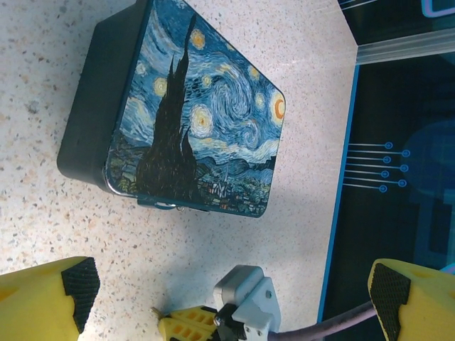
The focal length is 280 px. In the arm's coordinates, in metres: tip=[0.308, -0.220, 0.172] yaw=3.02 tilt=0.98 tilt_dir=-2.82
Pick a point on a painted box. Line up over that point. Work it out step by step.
Painted box: pixel (174, 124)
Spot straight below the gripper: (46, 204)
Gap right in the image ≈ 0.050 m
Gap up in the image ≈ 0.054 m
Image right, in the arm's axes = (cos(yaw), sin(yaw)) = (cos(3.02), sin(3.02)) = (-0.993, 0.121)
Image up, in the arm's axes = (-sin(yaw), cos(yaw)) = (-0.121, -0.993)
Move = gap right * image right + gap up * image up = 0.050 * (-0.993, 0.121) + 0.054 * (-0.121, -0.993) = (-0.056, -0.048) m
Goal = tip + move = (0.308, -0.220) + (-0.056, -0.048) = (0.252, -0.268) m
Length of the move = sqrt((-0.056)^2 + (-0.048)^2) = 0.074 m
Lined up before moving (within 0.02 m)? 0.074 >= 0.02, so no
